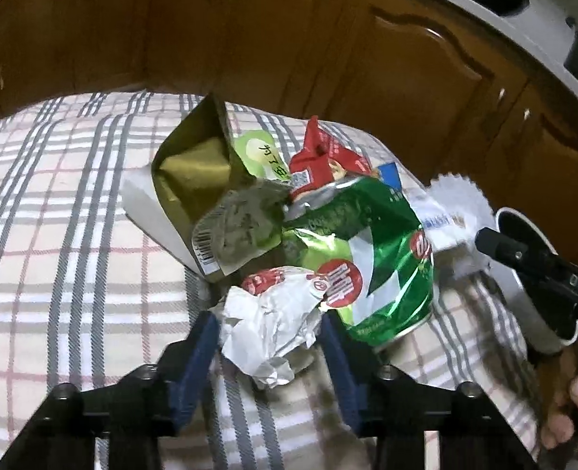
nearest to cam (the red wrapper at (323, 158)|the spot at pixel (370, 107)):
the red wrapper at (323, 158)
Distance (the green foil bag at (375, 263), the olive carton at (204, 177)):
9.6cm
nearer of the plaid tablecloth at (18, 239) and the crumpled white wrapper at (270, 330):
the crumpled white wrapper
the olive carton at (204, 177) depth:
9.5cm
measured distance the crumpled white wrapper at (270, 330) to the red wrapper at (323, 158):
14.3cm
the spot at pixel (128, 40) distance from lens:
93.9cm
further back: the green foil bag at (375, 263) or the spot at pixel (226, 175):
the green foil bag at (375, 263)
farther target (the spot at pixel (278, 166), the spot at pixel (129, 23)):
the spot at pixel (129, 23)
